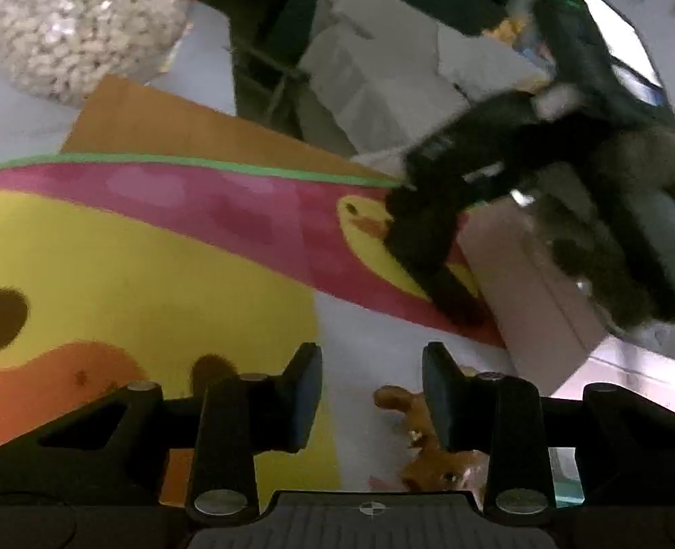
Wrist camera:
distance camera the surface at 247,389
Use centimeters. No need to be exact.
about 10 centimeters
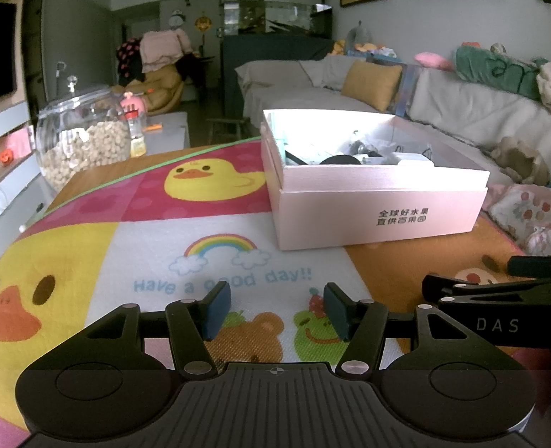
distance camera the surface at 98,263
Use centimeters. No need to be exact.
about 18 centimeters
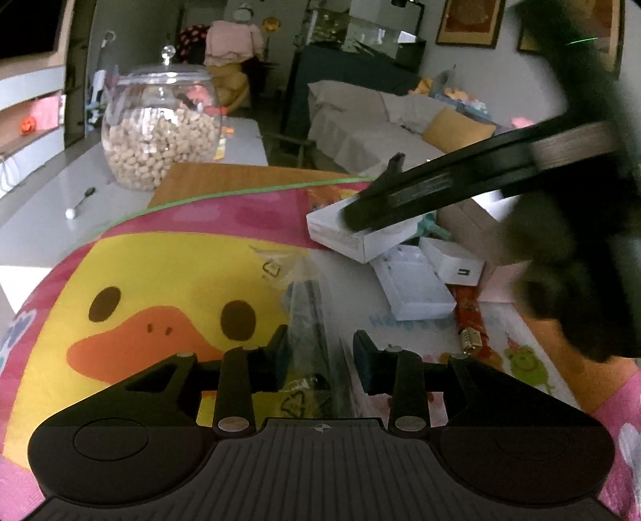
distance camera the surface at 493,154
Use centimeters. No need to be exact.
about 10 centimeters
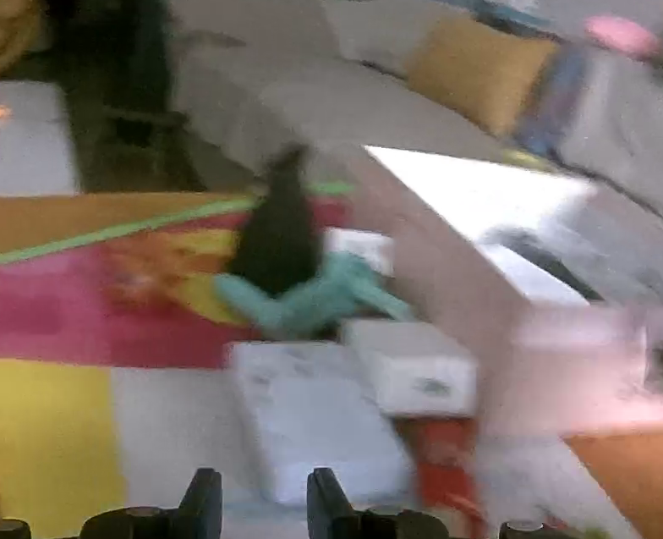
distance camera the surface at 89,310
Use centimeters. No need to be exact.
about 28 centimeters
